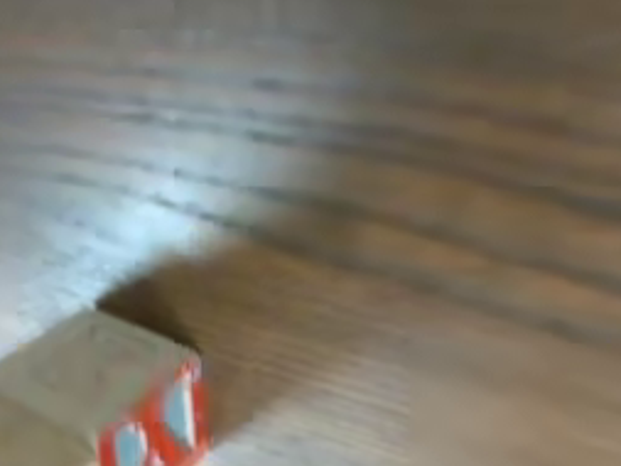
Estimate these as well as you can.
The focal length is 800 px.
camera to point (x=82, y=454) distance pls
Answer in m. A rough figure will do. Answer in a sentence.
Point (x=82, y=454) is at a depth of 0.14 m.
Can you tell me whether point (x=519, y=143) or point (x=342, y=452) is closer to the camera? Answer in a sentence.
In the depth comparison of point (x=519, y=143) and point (x=342, y=452), the closer one is point (x=519, y=143).
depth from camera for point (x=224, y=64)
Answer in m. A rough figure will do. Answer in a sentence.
The camera is separated from point (x=224, y=64) by 0.13 m.
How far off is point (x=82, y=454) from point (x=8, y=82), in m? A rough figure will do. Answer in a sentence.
Between point (x=8, y=82) and point (x=82, y=454), the distance is 0.07 m.
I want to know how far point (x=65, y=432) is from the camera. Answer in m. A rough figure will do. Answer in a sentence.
The distance between the camera and point (x=65, y=432) comes out to 0.15 m.
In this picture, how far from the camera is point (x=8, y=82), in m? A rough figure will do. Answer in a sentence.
The camera is separated from point (x=8, y=82) by 0.17 m.
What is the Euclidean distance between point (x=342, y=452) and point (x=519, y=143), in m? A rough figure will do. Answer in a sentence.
Point (x=342, y=452) and point (x=519, y=143) sit about 0.08 m from each other.
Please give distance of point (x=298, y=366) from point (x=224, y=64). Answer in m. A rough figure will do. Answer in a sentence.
Measured in 3D, the distance from point (x=298, y=366) to point (x=224, y=64) is 0.06 m.
